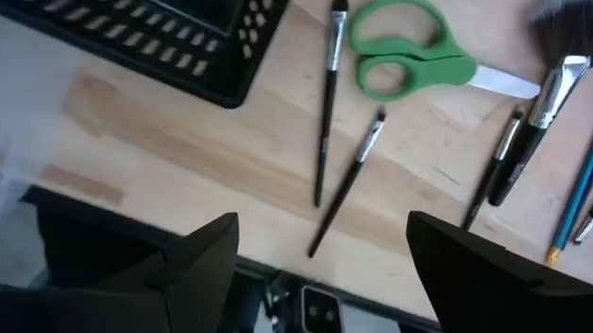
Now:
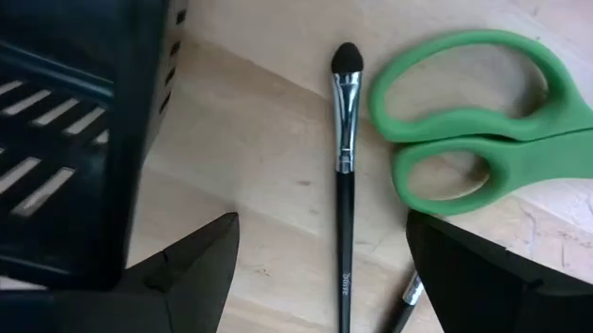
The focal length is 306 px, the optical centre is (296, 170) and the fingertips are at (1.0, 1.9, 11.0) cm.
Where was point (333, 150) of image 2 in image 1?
[326, 56]
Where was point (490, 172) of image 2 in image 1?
[408, 78]
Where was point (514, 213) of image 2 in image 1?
[422, 107]
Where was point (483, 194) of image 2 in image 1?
[403, 91]
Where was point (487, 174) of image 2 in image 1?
[407, 80]
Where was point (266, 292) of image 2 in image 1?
[276, 151]
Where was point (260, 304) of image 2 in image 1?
[271, 160]
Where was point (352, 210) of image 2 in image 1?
[333, 96]
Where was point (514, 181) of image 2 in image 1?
[419, 84]
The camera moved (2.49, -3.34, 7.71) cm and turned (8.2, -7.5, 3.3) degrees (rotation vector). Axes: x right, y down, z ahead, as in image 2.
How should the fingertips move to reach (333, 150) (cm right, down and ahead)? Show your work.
In image 1: (326, 56)
Lens distortion: small
With the camera's turn undone = (326, 56) rotated by (-8.2, 7.5, -3.3) degrees = (360, 99)
Shift in y = 99 - 150 = -51 px
Pixels from centre = 99 - 170 = -71 px
Depth = (focal length · move down - pixels from centre · move ahead) / shift = (306 · (-3.34) - (-71) · 7.71) / (-51) = (-1022.04 - (-547.41)) / (-51) = -474.63 / (-51) = 9.3 cm
Right of the camera = (x - centre x) · depth / focal length = (333 - 296) · 9.3 / 306 = 1.1 cm
Down from the camera = (y - centre y) · depth / focal length = (150 - 170) · 9.3 / 306 = -0.6 cm
From the fingertips = (right, down, depth) - fingertips = (1.1, -0.6, 9.3) - (1.0, 1.9, 11.0) = (0.1, -2.5, -1.7) cm
If I closed now, would that point be between the fingertips? no
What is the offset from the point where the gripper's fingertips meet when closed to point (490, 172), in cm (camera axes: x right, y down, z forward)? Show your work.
In image 1: (408, 78)
Lens distortion: small
With the camera's turn undone = (408, 78) rotated by (-8.2, 7.5, -3.3) degrees = (447, 113)
Shift in y = 113 - 172 = -59 px
Pixels from centre = 113 - 170 = -57 px
Depth = (focal length · move down - pixels from centre · move ahead) / shift = (306 · (-3.34) - (-57) · 7.71) / (-59) = (-1022.04 - (-439.47)) / (-59) = -582.57 / (-59) = 9.9 cm
Right of the camera = (x - centre x) · depth / focal length = (490 - 296) · 9.9 / 306 = 6.3 cm
Down from the camera = (y - centre y) · depth / focal length = (172 - 170) · 9.9 / 306 = 0.1 cm
From the fingertips = (right, down, depth) - fingertips = (6.3, 0.1, 9.9) - (1.0, 1.9, 11.0) = (5.3, -1.8, -1.1) cm
If I closed now, would that point be between the fingertips? no
